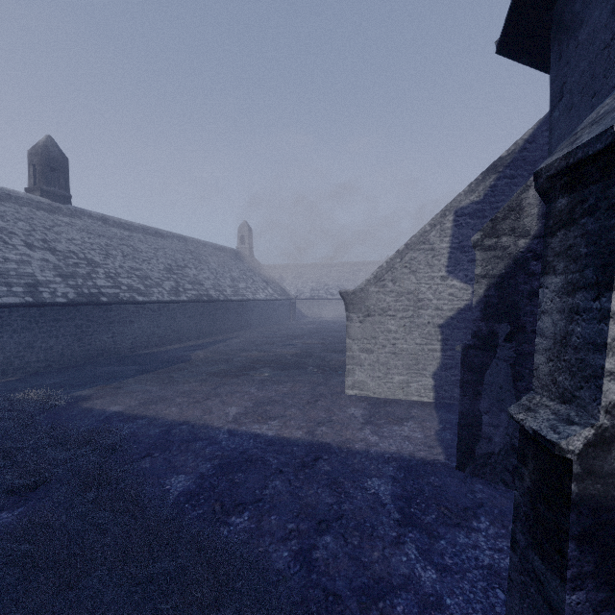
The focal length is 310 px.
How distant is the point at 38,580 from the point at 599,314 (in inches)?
211

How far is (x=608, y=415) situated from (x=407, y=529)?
3.27 m

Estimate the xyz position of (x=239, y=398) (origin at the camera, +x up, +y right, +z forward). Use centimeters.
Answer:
(-279, -208, 944)

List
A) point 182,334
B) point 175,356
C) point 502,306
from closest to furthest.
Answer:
point 502,306 < point 175,356 < point 182,334

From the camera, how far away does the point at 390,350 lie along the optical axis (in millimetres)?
9344

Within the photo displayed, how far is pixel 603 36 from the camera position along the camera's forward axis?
10.9 ft

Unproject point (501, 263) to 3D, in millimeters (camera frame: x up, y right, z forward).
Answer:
(702, 3109, 4938)

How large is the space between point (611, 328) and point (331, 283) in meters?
47.8

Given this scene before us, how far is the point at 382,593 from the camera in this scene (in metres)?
3.22

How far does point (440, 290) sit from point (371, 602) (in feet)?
24.5

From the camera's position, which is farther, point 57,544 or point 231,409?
point 231,409

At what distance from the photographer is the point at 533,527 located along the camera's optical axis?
86.2 inches

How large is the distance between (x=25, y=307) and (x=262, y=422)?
11.5m

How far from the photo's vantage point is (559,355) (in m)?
2.17

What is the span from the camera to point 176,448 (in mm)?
6328

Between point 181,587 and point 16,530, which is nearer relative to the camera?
point 181,587

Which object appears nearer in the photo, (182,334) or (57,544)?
(57,544)

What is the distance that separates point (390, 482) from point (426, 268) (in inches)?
235

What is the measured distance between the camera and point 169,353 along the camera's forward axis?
1706cm

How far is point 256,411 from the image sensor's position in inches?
328

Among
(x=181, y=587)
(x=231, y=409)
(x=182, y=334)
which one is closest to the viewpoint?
(x=181, y=587)

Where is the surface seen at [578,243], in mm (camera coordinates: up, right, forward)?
(428, 1813, 2061)

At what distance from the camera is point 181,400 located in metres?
9.27
